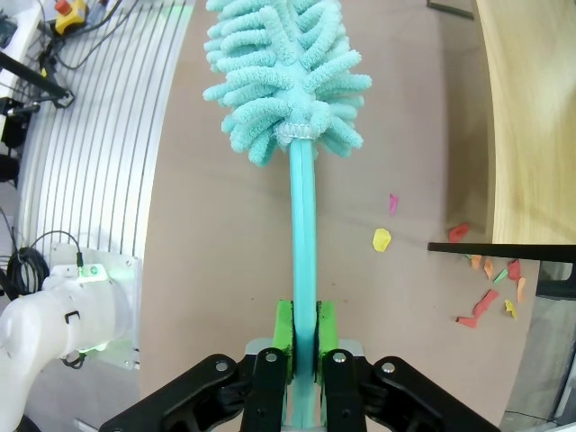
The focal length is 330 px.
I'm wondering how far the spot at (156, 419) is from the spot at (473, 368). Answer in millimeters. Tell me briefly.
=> Going straight from the spot at (473, 368) to the spot at (156, 419) covers 428 mm.
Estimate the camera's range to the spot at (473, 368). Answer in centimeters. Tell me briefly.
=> From where the picture was taken, the spot at (473, 368) is about 35.8 cm away.
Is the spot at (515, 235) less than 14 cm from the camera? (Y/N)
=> N
